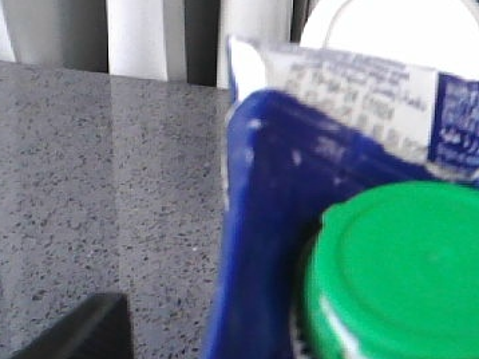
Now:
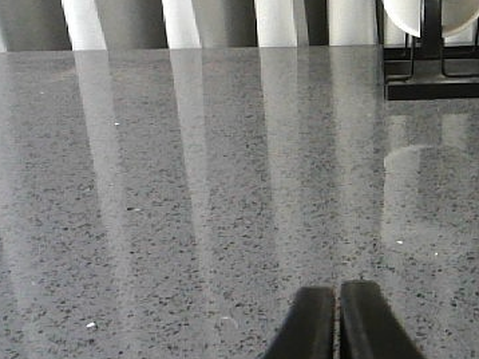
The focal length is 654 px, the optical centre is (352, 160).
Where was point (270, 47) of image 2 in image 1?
[125, 76]
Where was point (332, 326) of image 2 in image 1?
on the gripper
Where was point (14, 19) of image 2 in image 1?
out of view
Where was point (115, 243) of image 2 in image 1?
out of view
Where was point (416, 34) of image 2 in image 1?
hidden
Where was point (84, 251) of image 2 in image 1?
out of view
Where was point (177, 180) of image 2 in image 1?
out of view
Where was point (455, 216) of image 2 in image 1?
out of view
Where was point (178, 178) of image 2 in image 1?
out of view
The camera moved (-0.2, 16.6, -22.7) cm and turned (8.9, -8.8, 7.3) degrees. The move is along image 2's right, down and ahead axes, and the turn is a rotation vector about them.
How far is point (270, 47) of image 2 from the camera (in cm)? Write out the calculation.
Same point in image 1: (125, 76)
Lens distortion: small
With the camera's turn undone = (125, 76) rotated by (-8.9, 8.8, -7.3) degrees = (231, 201)
Parallax in y = 201 - 47 = 154 px
Pixels from centre = 201 - 160 = 41 px
Depth = (focal length * move down - pixels from centre * move ahead) / parallax = (654 * 16.6 - 41 * (-22.7)) / 154 = (10856.4 - (-930.7)) / 154 = 11787.1 / 154 = 76.5 cm
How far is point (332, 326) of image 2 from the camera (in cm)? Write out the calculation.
Same point in image 1: it moves with the camera, so can't triangulate
Depth: about 10.0 cm
